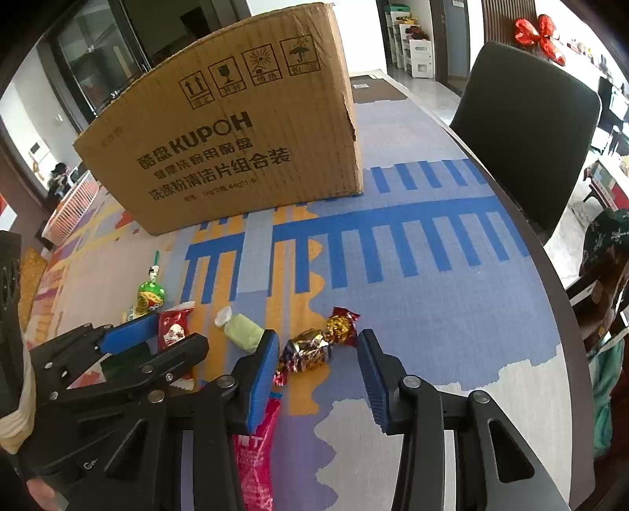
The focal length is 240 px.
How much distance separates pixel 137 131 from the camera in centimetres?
11.6

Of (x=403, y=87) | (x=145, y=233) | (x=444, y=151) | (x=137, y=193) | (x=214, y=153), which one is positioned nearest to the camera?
(x=214, y=153)

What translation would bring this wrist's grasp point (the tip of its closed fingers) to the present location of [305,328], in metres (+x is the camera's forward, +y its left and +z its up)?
(0.013, 0.009, 0.002)

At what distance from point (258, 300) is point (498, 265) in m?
0.167

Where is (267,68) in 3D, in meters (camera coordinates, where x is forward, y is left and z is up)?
(0.096, 0.028, 0.110)

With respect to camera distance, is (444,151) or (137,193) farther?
(444,151)

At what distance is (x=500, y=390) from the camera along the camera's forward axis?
95mm

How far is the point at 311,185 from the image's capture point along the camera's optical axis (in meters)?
0.179

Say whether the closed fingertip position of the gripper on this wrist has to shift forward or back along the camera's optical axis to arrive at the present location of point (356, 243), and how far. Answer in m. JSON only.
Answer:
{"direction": "forward", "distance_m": 0.037}

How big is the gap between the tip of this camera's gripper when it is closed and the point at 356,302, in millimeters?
32

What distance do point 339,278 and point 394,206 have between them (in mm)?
74

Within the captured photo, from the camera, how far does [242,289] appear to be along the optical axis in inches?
6.57

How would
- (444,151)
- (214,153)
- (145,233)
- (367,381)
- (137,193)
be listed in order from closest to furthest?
(367,381) < (214,153) < (137,193) < (444,151) < (145,233)

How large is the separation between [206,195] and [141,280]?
0.378 feet

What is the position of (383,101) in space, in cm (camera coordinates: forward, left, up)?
(29.4, -9.9, 25.8)

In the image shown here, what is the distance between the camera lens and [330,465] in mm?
97

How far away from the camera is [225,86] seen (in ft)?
0.334

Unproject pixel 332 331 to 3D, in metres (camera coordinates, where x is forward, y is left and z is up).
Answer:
(0.125, -0.007, -0.032)

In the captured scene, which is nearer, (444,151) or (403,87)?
(444,151)

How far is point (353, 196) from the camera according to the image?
0.191 meters

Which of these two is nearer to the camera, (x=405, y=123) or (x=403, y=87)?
(x=405, y=123)

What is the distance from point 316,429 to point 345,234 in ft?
0.423

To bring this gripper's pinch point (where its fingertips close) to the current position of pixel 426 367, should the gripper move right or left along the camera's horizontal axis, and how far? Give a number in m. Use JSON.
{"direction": "right", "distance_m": 0.058}

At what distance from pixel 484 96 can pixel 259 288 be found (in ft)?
2.210

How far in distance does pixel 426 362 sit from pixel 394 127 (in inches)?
10.00

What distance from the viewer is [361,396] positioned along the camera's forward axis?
11.5cm

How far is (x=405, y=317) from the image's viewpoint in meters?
0.132
